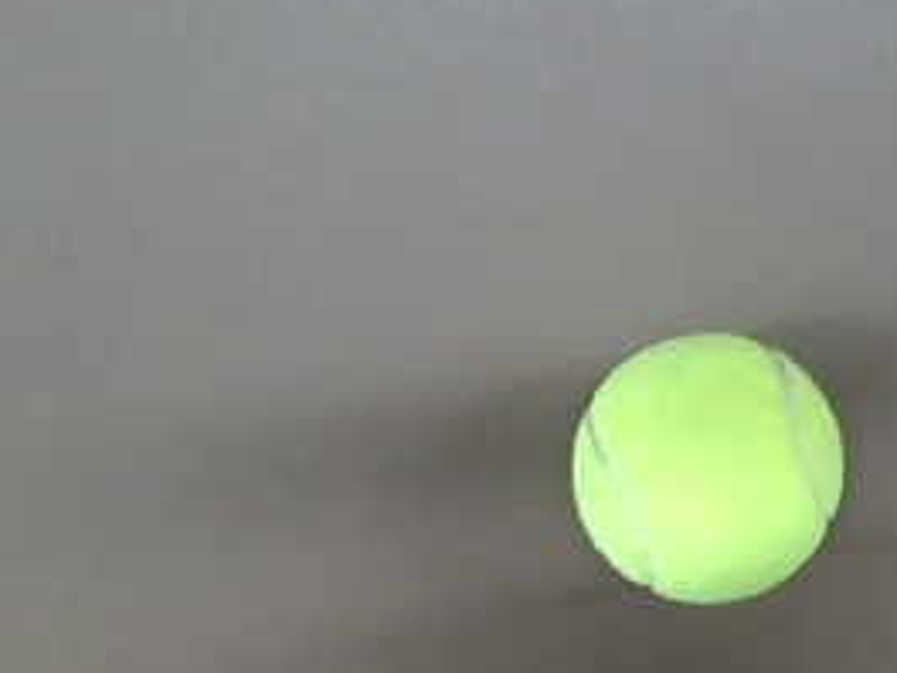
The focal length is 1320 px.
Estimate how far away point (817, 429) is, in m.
0.30
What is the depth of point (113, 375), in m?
0.34
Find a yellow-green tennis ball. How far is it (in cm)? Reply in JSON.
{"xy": [711, 446], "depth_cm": 29.4}
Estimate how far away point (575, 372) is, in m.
0.34
